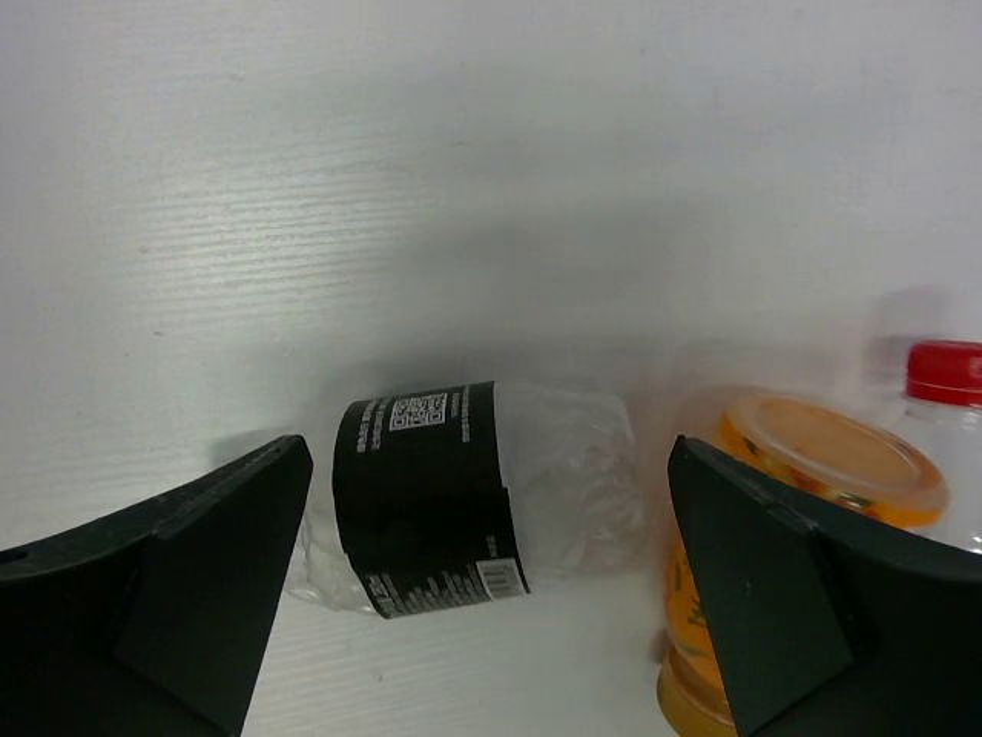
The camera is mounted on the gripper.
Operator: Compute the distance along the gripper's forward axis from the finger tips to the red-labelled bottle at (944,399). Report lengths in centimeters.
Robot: 3.6 centimeters
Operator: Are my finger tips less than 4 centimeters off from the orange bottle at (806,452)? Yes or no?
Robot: no
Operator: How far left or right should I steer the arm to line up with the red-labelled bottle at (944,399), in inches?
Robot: right 5.7 inches
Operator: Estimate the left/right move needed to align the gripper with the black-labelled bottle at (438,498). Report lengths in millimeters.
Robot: left 11 millimeters
